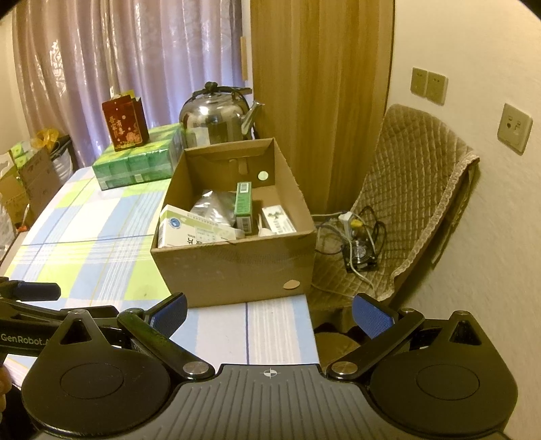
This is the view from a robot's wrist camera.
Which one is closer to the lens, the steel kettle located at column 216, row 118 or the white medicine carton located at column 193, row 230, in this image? The white medicine carton
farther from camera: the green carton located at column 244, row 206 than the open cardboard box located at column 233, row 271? Yes
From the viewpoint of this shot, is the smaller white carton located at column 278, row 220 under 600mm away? Yes
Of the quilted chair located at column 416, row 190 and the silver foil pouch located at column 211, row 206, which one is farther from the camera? The quilted chair
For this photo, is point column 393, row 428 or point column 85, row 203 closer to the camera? Point column 393, row 428
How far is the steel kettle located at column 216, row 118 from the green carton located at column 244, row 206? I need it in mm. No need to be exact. 341mm
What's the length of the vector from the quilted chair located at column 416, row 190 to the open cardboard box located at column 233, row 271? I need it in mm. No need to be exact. 565mm
